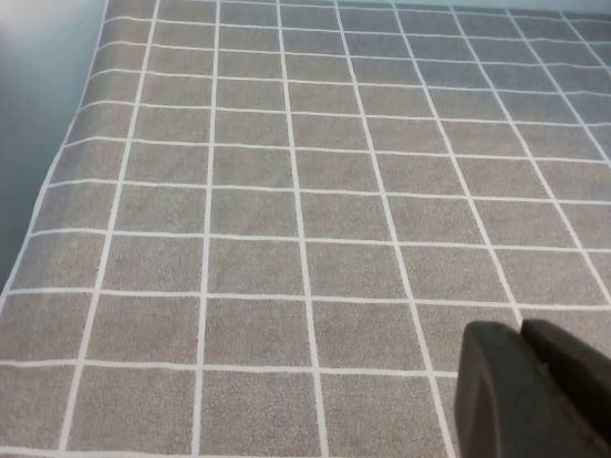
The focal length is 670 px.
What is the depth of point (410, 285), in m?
0.337
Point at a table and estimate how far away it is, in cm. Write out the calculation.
Location: (290, 181)
Edge pixels: (30, 223), (603, 223)
Size in the image = 603 - 30 = 573 px
Physical size ≈ 31.7 cm
Distance from the camera = focal length × physical size / size in the image = 670 × 31.7 / 573 = 37.1 cm
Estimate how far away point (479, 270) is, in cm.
34.8
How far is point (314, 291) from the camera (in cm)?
33.0
